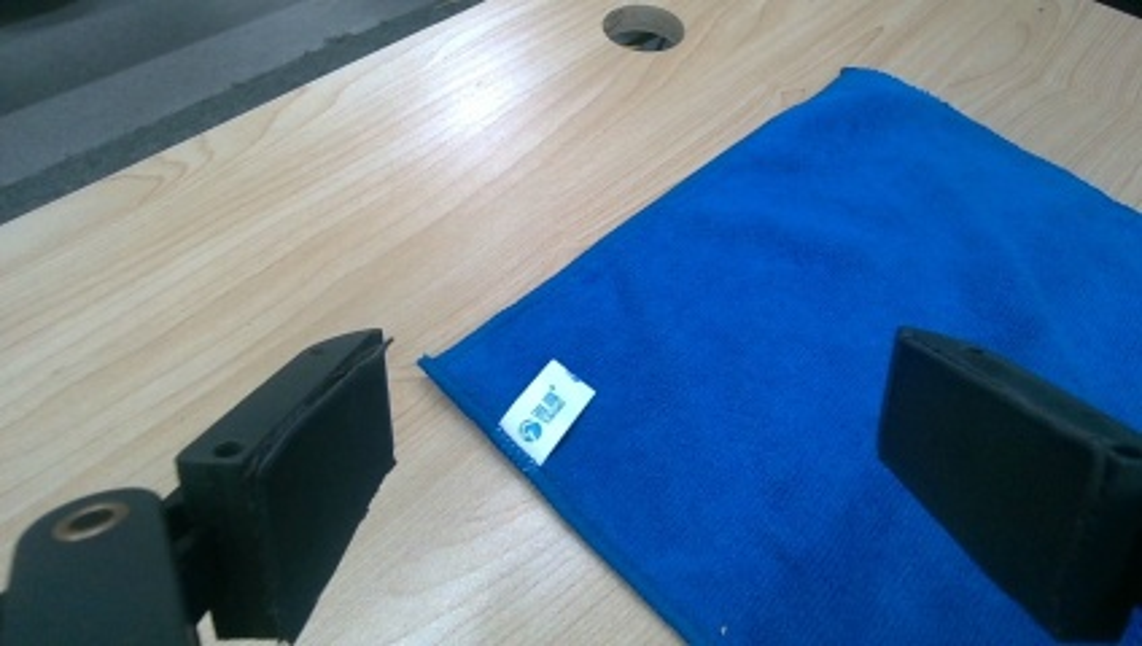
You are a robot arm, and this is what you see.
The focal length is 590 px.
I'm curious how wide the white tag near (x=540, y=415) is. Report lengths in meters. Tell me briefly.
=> Roughly 0.020 m.
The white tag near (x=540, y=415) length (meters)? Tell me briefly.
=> 0.033 m, roughly.
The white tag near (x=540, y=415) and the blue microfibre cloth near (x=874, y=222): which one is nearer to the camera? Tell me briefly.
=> Going with the white tag.
